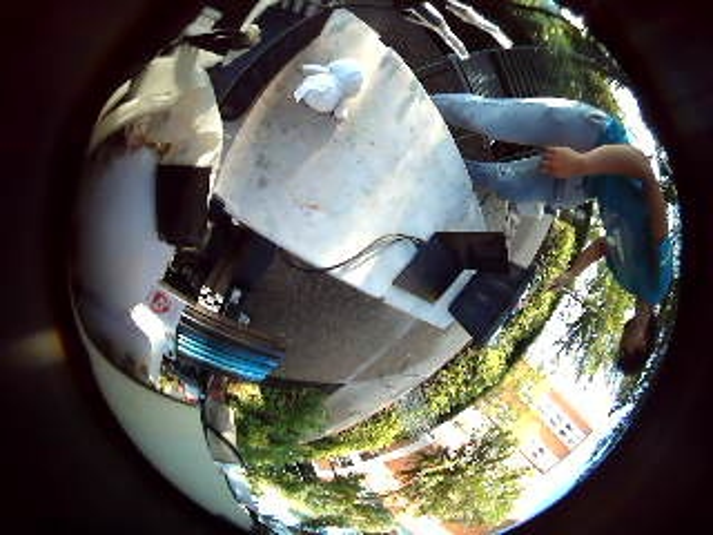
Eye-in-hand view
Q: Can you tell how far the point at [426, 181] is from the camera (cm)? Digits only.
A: 49.0
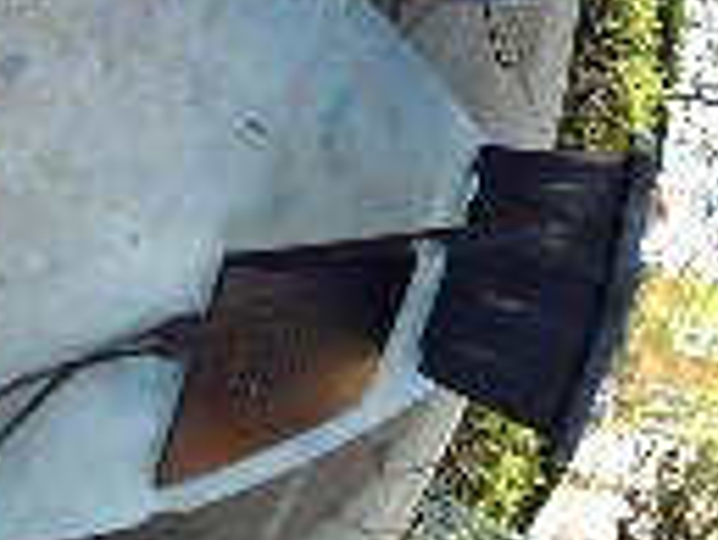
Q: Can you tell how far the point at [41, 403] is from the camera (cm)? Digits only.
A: 23.7
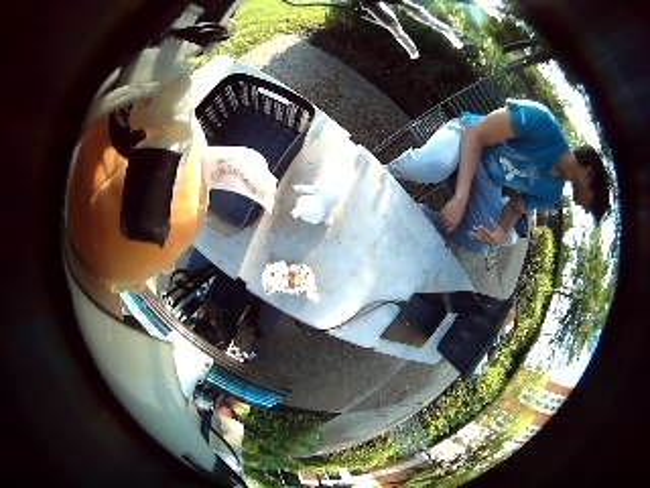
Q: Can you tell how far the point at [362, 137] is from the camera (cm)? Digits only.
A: 100.2
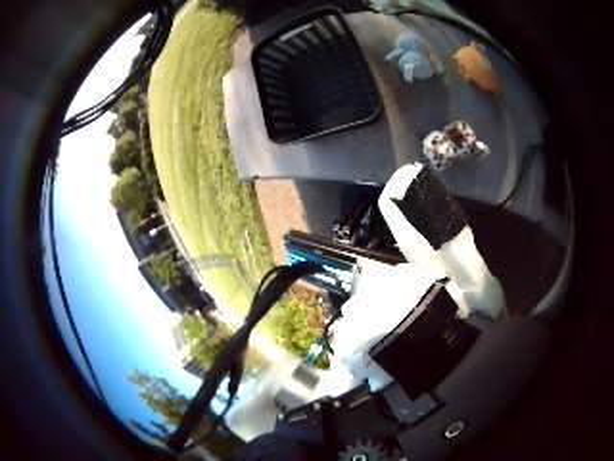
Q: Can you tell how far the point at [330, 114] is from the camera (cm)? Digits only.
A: 36.2
